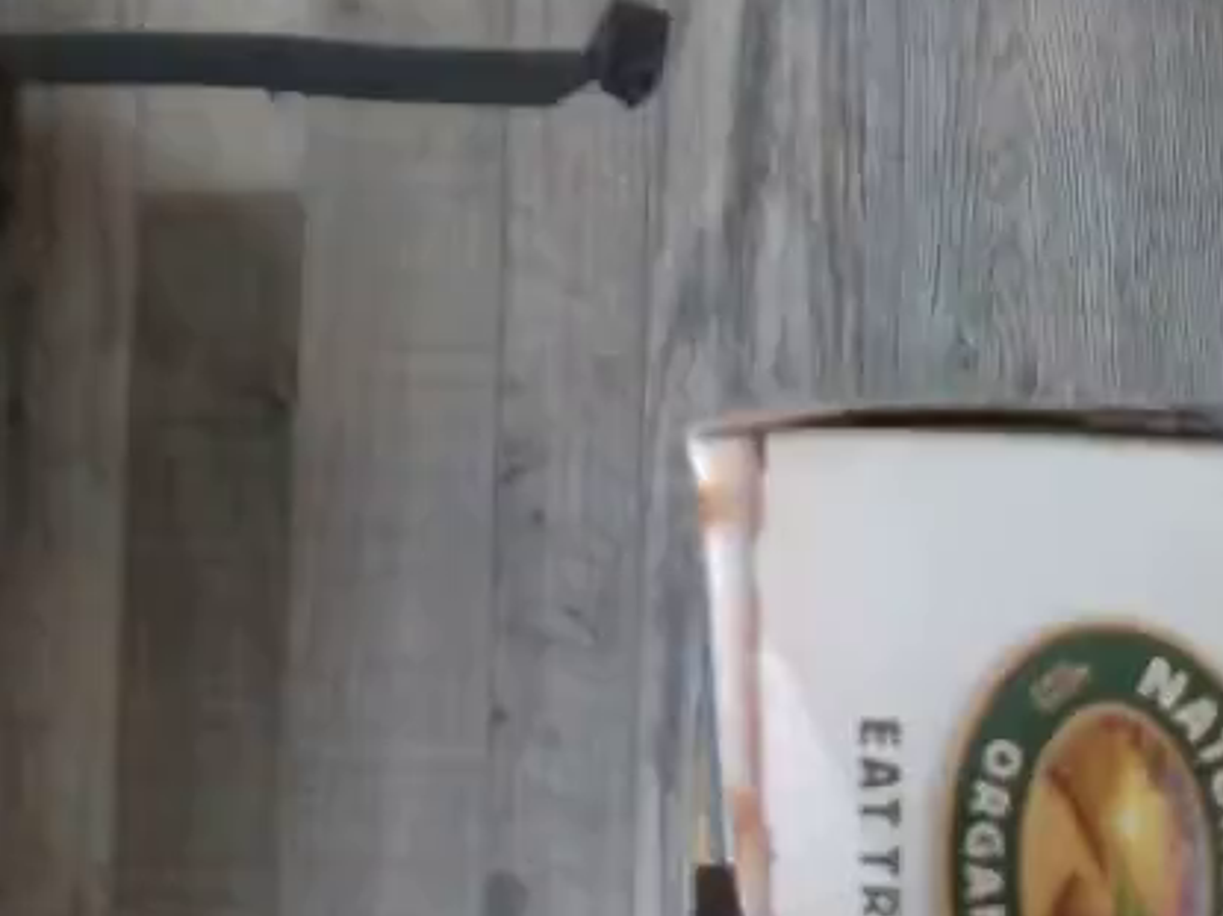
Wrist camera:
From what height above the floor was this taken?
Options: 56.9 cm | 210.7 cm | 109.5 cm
56.9 cm
